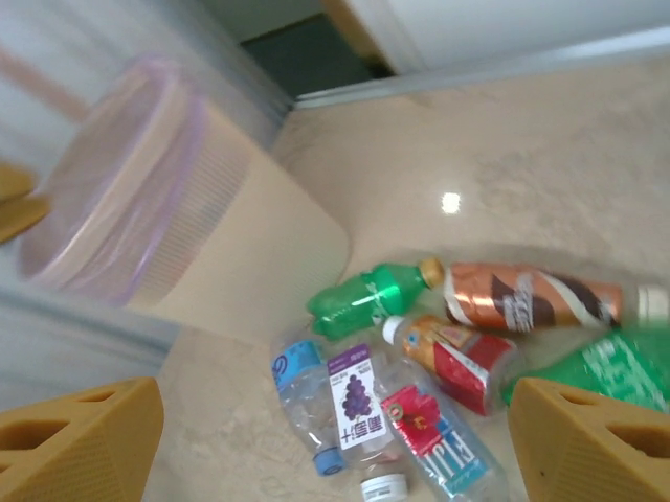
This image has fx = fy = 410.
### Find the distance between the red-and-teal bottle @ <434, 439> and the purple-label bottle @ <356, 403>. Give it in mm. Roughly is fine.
103 millimeters.

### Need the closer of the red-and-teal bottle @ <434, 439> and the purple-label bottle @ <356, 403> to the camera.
The red-and-teal bottle.

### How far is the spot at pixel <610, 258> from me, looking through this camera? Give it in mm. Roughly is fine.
361 millimeters.

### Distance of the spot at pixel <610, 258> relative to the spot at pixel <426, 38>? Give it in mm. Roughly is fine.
471 millimeters.

